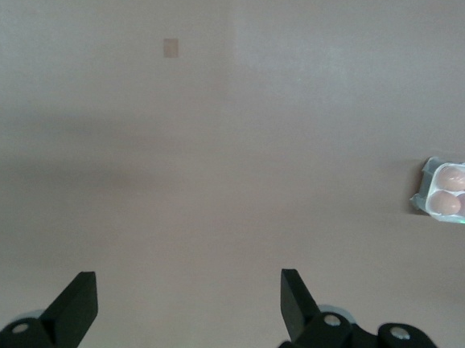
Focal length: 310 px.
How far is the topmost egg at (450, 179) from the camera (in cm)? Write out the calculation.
Physical size ~ 4.1 cm
Opposite edges: (450, 166), (450, 190)
Size in pixels = 190 - 166 = 24 px
Distance = focal length * physical size / size in pixels = 310 * 4.1 / 24 = 53.0 cm
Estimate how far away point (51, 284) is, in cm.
58.8
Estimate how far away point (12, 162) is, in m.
0.531
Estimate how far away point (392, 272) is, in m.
0.616
